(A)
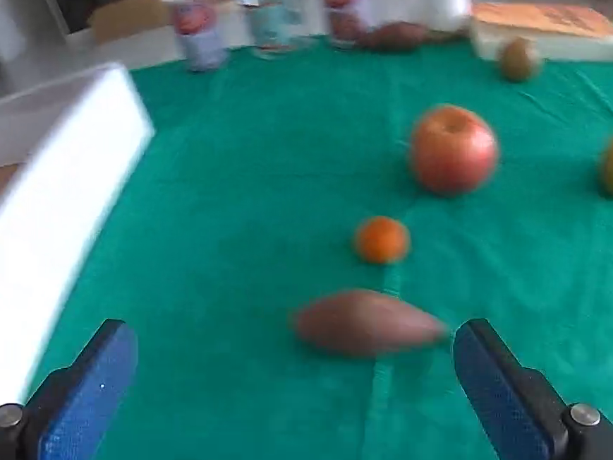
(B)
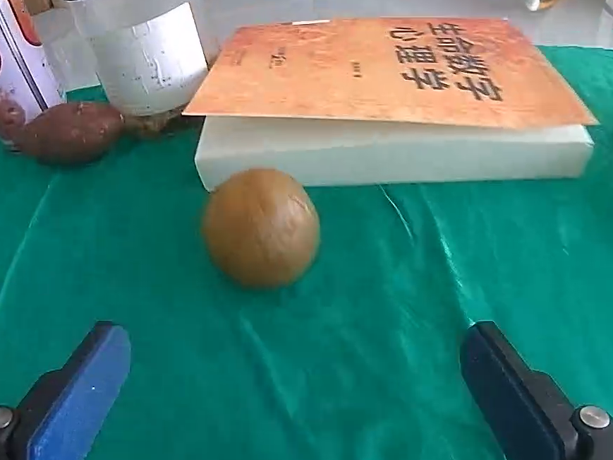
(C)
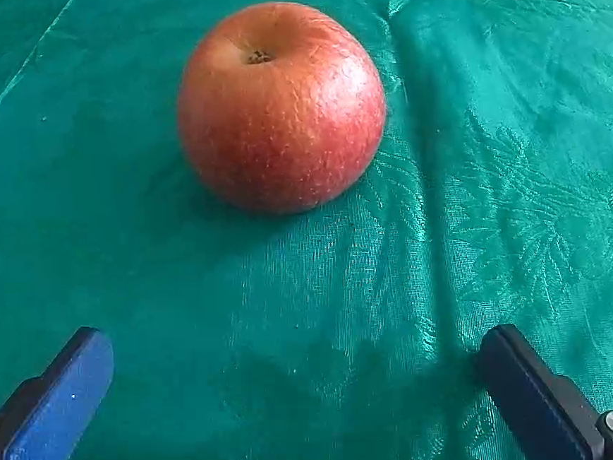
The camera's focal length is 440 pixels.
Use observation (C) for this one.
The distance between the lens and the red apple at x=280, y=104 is 10.9 cm.
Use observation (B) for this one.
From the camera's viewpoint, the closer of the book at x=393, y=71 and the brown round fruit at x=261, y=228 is the brown round fruit.
